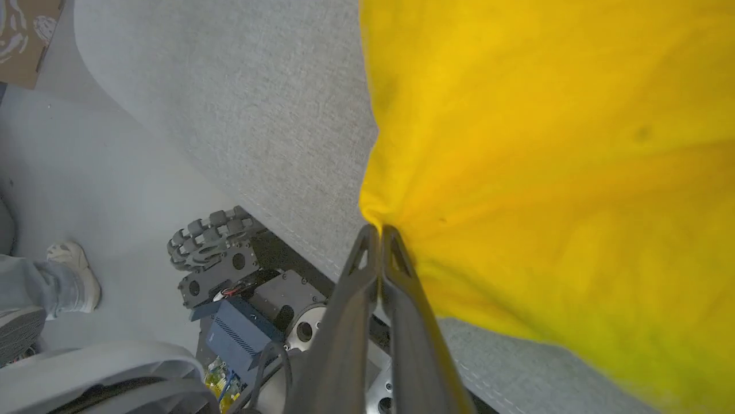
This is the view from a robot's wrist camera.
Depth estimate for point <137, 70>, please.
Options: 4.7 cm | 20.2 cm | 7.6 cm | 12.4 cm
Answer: 20.2 cm
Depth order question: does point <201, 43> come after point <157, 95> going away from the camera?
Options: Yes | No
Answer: No
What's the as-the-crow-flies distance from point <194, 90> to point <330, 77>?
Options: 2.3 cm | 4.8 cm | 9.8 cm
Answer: 9.8 cm
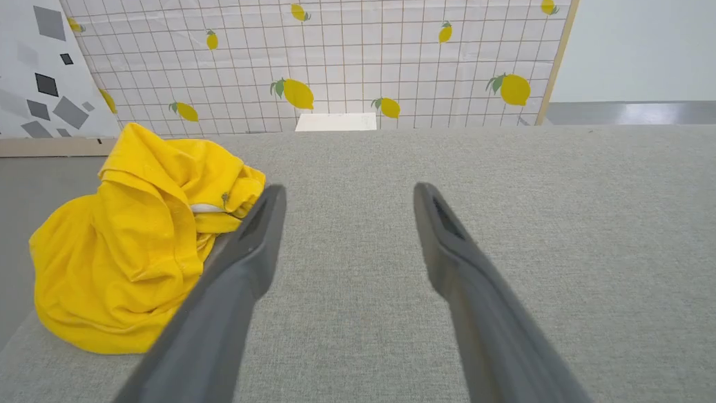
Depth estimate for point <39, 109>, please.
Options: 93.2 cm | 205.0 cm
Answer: 93.2 cm
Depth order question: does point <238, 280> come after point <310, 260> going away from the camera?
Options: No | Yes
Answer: No
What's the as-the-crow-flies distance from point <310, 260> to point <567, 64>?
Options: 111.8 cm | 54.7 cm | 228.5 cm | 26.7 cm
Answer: 111.8 cm
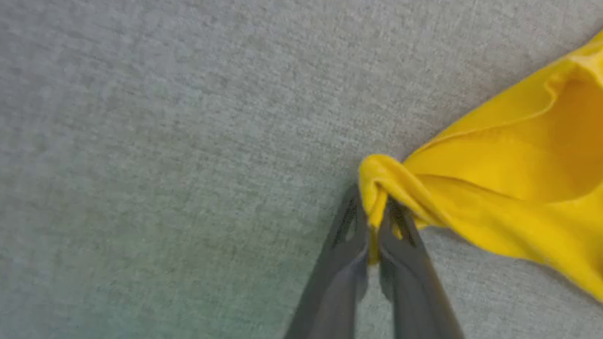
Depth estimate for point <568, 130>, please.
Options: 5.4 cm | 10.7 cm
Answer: 10.7 cm
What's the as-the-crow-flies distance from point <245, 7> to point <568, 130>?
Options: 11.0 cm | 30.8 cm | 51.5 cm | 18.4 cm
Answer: 11.0 cm
